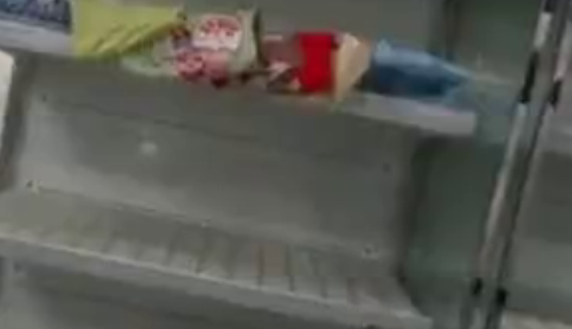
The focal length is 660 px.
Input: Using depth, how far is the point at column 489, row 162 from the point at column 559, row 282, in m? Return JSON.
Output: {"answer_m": 0.49}
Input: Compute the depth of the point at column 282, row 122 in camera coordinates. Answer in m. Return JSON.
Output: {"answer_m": 1.47}
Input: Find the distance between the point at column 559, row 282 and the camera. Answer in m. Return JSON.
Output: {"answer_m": 1.43}
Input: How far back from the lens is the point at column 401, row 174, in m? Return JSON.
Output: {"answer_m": 1.49}
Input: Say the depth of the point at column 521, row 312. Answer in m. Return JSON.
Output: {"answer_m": 1.26}
